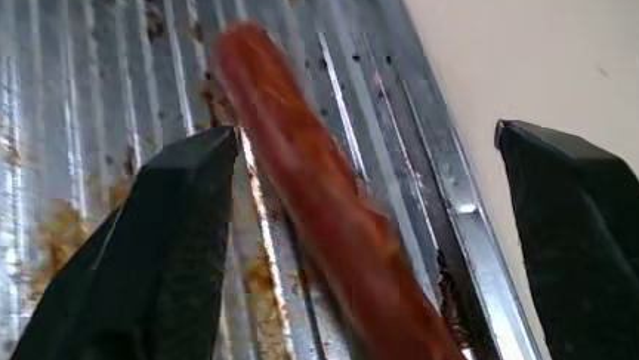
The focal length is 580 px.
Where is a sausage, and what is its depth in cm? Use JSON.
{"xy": [337, 224], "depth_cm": 12.0}
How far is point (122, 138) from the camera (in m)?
0.128
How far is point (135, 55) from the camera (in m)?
0.138
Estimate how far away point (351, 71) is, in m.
0.146
